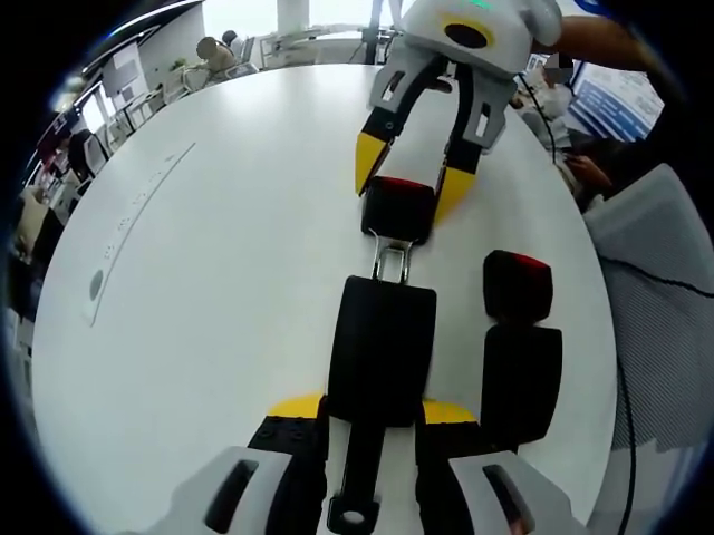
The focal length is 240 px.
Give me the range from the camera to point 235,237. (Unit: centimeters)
About 16.2 cm
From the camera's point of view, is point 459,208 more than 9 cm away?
Yes
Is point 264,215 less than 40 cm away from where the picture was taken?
Yes
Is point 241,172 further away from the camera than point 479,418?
Yes
